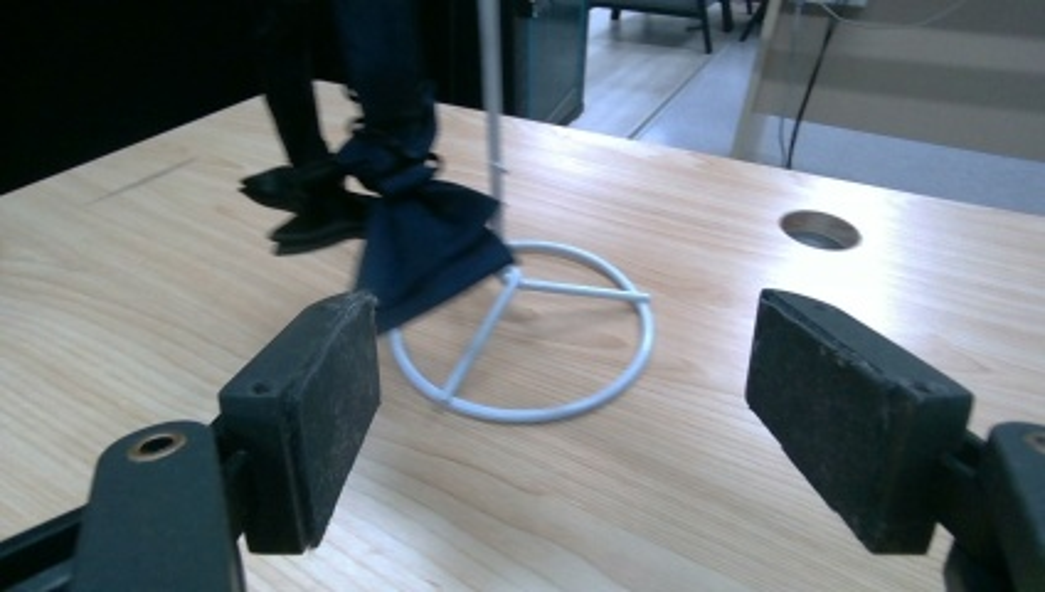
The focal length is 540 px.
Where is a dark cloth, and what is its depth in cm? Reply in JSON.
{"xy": [412, 242], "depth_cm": 20.6}
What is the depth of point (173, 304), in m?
0.301
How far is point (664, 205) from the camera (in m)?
0.379
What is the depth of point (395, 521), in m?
0.202
